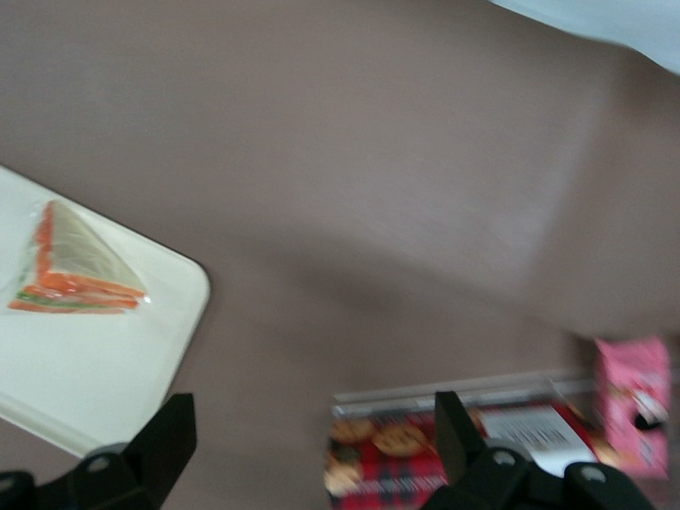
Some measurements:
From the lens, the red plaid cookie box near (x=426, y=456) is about 13.6 in away.
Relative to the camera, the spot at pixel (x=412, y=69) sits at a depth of 16.8 in.
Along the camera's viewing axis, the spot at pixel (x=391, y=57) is 16.8 in out.
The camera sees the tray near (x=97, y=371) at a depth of 18.5 in.
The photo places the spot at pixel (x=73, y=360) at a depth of 18.6 in.
